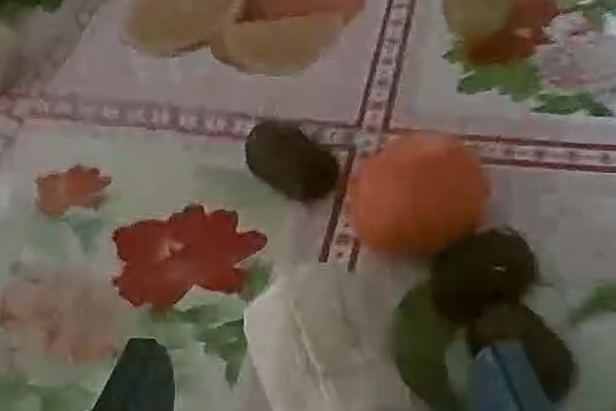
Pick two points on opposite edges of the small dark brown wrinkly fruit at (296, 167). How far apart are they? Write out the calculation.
Actual size ≈ 2.6 cm
Endpoints: (251, 131), (328, 193)
Apparent size = sqrt((328 - 251)^2 + (193 - 131)^2) = 99 px
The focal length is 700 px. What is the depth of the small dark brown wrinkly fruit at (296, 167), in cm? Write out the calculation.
Depth = focal length * actual size / apparent size = 700 * 2.6 / 99 = 18.4 cm
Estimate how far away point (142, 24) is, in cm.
24.7
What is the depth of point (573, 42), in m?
0.212
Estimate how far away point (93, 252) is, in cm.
18.7
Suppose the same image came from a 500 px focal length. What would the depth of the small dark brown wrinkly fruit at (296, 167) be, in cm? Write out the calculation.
Depth = focal length * actual size / apparent size = 500 * 2.6 / 99 = 13.1 cm
